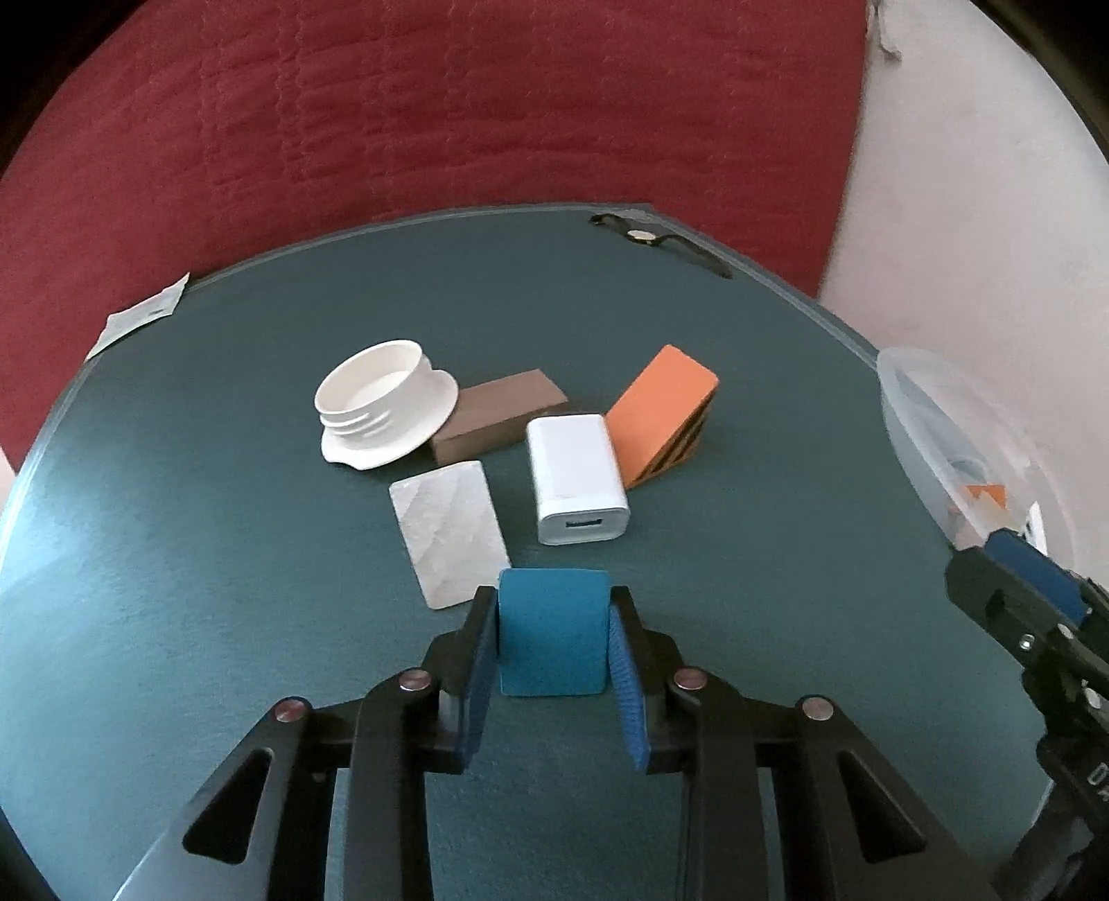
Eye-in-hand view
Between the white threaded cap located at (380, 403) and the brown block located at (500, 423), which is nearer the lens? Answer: The white threaded cap.
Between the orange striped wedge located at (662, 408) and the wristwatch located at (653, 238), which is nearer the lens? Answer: The orange striped wedge.
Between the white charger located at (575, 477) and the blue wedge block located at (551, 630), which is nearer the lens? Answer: The blue wedge block.
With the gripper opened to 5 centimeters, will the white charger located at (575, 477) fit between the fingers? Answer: Yes.
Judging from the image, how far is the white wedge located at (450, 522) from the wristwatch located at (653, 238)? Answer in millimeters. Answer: About 383 millimeters.
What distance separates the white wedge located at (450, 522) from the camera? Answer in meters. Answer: About 0.128 meters.
